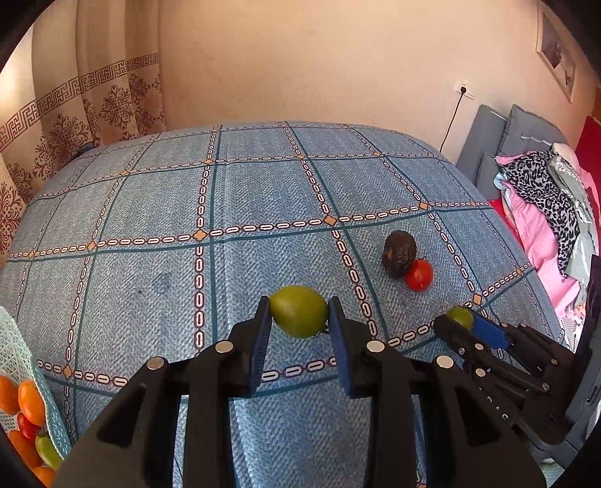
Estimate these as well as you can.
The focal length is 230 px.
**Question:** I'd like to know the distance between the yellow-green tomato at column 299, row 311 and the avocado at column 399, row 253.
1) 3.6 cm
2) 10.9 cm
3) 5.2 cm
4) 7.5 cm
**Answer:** 2)

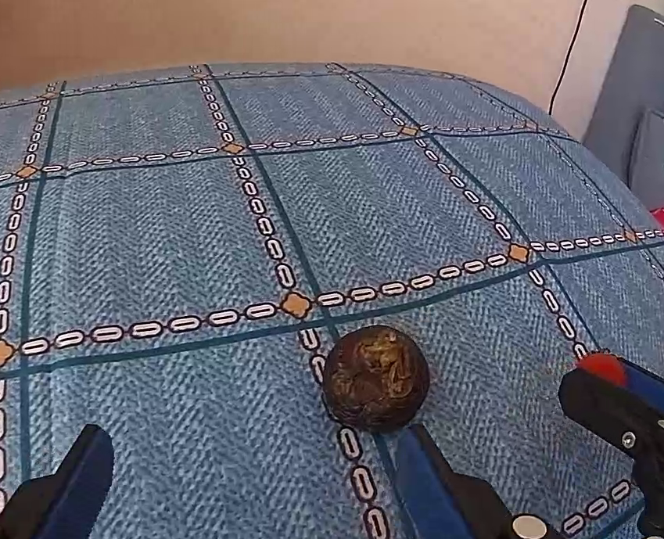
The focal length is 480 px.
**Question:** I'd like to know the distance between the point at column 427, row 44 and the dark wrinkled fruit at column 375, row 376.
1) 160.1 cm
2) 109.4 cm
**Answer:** 2)

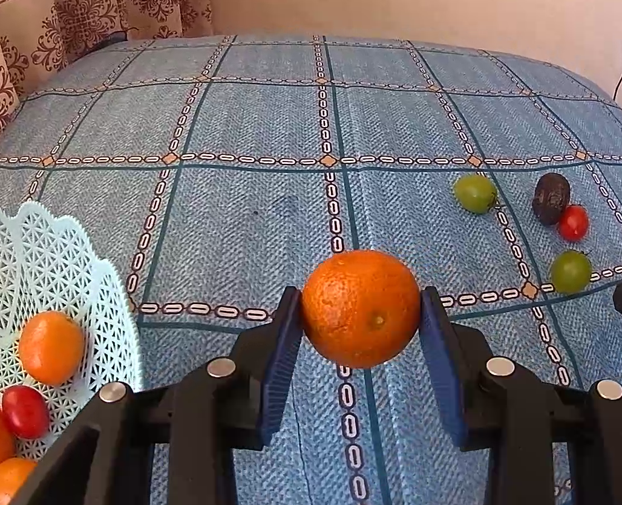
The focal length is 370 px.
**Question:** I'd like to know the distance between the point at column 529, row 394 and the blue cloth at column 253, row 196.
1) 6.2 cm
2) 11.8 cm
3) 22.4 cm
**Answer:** 3)

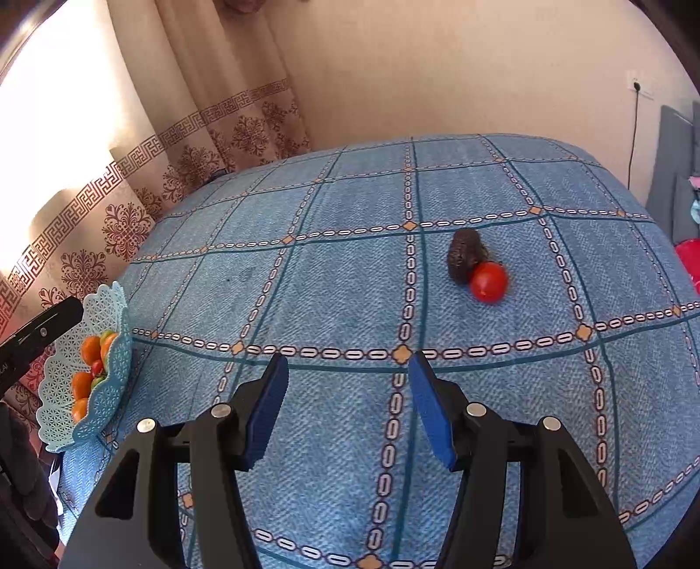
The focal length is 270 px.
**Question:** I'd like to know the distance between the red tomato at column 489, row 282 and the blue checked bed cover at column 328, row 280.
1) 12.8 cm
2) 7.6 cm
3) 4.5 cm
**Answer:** 1)

